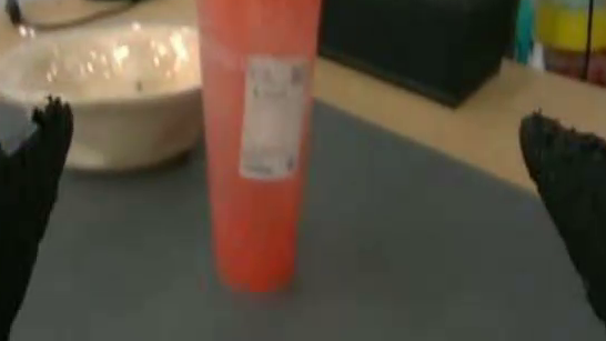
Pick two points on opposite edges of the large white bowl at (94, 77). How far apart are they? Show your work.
Actual size ≈ 12.8 cm
Opposite edges: (92, 27), (100, 169)
Size in pixels = √((100 − 92)² + (169 − 27)²) = 142 px
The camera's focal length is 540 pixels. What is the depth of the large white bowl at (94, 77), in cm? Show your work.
Depth = focal length × actual size / size in pixels = 540 × 12.8 / 142 = 48.7 cm
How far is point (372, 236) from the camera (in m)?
0.410
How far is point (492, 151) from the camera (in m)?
0.502
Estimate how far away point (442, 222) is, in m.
0.420
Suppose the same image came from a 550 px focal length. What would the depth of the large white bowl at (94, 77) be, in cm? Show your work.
Depth = focal length × actual size / size in pixels = 550 × 12.8 / 142 = 49.6 cm
